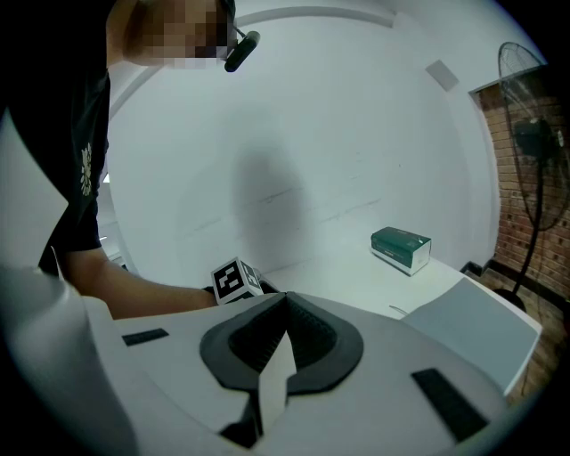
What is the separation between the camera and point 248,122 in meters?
0.441

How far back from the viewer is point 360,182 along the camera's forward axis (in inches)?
19.03

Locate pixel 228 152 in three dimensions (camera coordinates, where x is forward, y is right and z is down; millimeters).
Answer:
(466, -227, -290)

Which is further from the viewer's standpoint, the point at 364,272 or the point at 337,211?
the point at 337,211

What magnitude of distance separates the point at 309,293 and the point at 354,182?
43.9 cm

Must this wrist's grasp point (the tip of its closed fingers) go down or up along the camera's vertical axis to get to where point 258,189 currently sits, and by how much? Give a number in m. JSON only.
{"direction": "up", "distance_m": 0.195}

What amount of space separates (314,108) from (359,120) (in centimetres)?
19.2

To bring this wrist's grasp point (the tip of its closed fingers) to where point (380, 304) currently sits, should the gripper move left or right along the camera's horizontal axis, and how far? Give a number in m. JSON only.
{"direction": "right", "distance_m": 0.214}

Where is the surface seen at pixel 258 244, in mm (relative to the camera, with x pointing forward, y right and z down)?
(540, -113, 74)

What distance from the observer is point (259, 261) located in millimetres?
555

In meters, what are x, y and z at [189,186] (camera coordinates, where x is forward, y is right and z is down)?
(0.493, -0.417, -0.172)

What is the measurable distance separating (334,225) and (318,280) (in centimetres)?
22.8

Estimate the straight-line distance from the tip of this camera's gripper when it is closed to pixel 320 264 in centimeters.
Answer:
41.0

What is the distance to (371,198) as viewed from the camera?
495 millimetres

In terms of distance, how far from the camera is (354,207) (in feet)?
1.651

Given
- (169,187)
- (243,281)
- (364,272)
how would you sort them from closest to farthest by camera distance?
(243,281), (364,272), (169,187)

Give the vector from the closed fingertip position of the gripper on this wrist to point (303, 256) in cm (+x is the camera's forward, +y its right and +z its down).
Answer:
(43.9, 7.7, 7.3)

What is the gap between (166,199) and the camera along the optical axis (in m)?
0.504

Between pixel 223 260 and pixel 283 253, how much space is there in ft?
0.906

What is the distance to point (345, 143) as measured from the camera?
0.455 m

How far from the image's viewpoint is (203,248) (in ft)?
1.812

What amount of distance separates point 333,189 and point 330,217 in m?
0.111

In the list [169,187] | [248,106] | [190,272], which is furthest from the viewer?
[190,272]

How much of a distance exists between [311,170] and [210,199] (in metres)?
0.419

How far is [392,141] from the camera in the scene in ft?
1.449

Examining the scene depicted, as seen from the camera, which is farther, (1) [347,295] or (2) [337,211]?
(2) [337,211]

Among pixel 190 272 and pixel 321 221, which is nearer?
pixel 321 221
